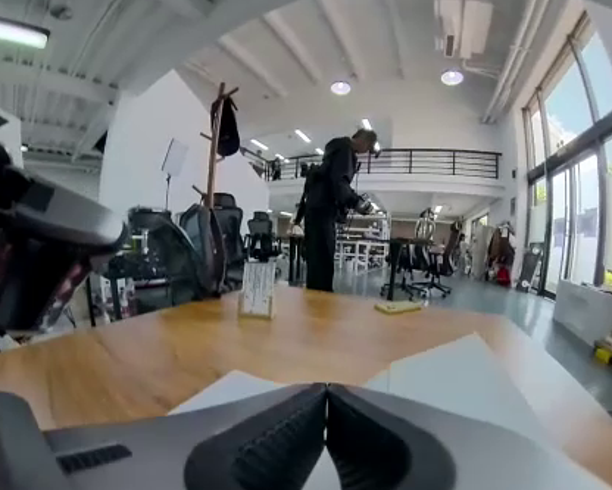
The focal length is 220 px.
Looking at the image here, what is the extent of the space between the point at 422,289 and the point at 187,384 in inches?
125.11

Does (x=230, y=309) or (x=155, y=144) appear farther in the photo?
(x=155, y=144)

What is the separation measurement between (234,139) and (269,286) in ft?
2.920

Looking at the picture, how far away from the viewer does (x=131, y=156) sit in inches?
99.59

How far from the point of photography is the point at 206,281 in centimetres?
84.8

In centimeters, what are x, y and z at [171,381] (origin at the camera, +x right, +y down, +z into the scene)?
(-20.4, 19.3, 26.6)

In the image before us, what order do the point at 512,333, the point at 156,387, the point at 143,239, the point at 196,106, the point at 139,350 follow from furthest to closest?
the point at 196,106 > the point at 143,239 > the point at 512,333 > the point at 139,350 > the point at 156,387

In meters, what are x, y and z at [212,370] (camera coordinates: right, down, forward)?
(-0.154, 0.195, 0.310)

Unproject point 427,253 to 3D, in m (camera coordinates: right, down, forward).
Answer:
(1.556, 0.085, 2.618)

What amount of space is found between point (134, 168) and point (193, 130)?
135.2 centimetres

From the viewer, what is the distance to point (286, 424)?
6.5cm

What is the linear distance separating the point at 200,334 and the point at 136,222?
9.648 feet

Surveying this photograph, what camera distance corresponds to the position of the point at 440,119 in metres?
4.910

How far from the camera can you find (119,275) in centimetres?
118.7

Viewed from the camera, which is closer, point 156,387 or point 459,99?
point 156,387

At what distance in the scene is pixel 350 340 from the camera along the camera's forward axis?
44.2cm

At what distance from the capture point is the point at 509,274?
349.5cm

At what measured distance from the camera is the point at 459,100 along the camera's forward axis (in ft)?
14.793

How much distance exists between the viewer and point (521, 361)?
0.295 meters

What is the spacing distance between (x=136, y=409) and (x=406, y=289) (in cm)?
309.4

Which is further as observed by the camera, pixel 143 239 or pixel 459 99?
pixel 459 99

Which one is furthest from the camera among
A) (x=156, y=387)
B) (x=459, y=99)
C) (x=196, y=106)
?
(x=459, y=99)

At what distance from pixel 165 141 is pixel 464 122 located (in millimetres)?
6545
